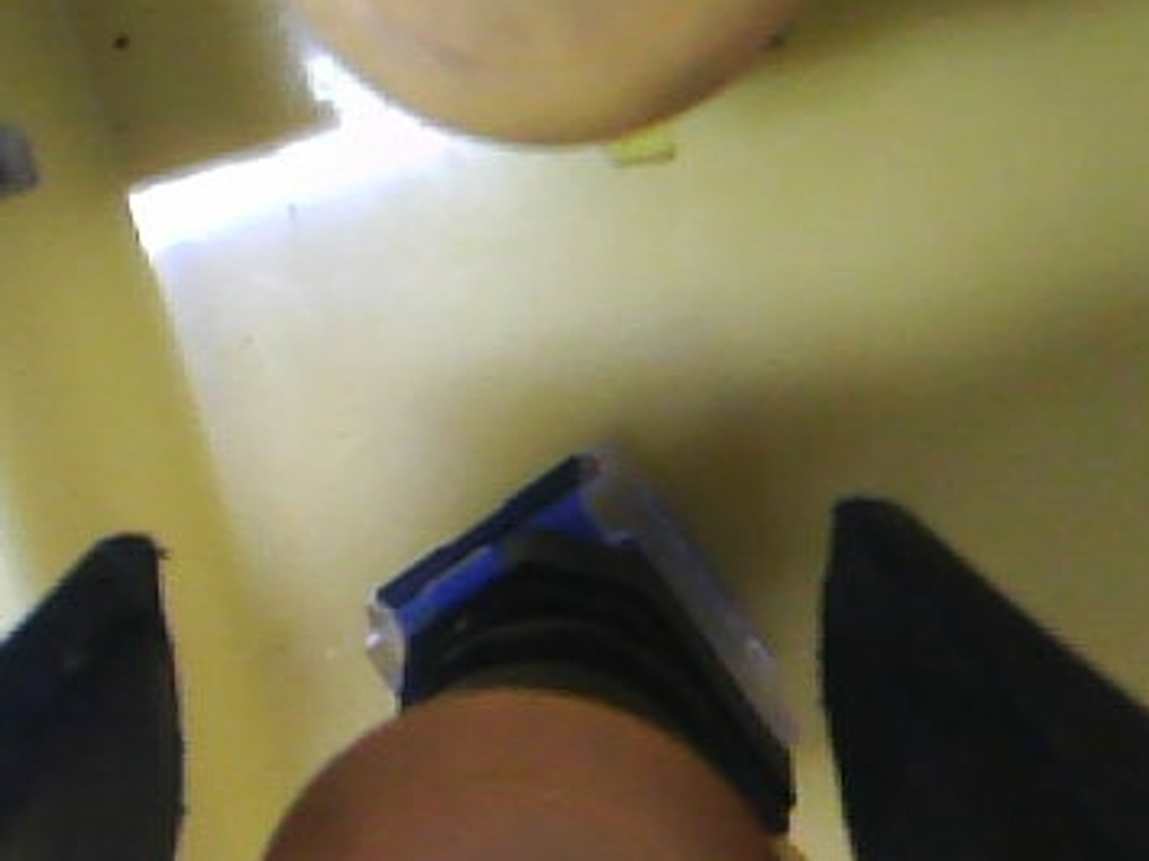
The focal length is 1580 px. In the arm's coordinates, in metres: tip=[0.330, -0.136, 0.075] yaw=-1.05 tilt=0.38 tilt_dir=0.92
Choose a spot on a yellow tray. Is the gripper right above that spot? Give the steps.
Yellow tray: pixel (1108, 231)
Going straight down, the gripper lands at: (511, 642)
Gap right in the image: about 0.058 m
Gap up in the image: about 0.027 m
Image right, in the arm's axes = (cos(yaw), sin(yaw)) = (cos(-1.05), sin(-1.05)) = (0.498, -0.867)
Image up, in the arm's axes = (-sin(yaw), cos(yaw)) = (0.867, 0.498)
Move = gap right * image right + gap up * image up = 0.058 * (0.498, -0.867) + 0.027 * (0.867, 0.498) = (0.052, -0.037) m
Goal = tip + move = (0.330, -0.136) + (0.052, -0.037) = (0.382, -0.173) m
Distance to move = sqrt(0.052^2 + (-0.037)^2) = 0.064 m
Lined up (within 0.02 m)? 0.064 >= 0.02, so no
